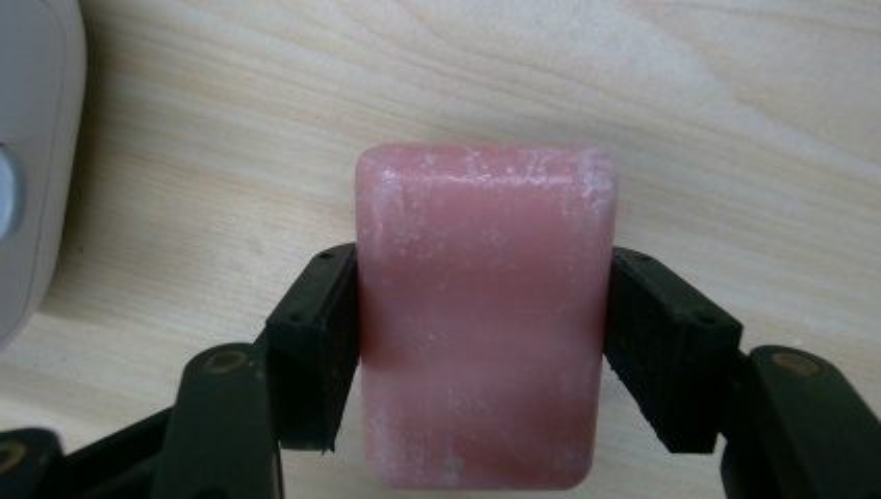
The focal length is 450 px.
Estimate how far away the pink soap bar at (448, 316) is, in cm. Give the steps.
Real span ~ 4.6 cm
Opposite edges: (360, 315), (603, 319)
Span in the image = sqrt((603 - 360)**2 + (319 - 315)**2) = 243 px
Depth = focal length * real span / span in the image = 450 * 4.6 / 243 = 8.5 cm
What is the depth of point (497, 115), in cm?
12.3
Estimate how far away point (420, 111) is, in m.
0.125
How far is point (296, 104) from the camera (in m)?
0.128
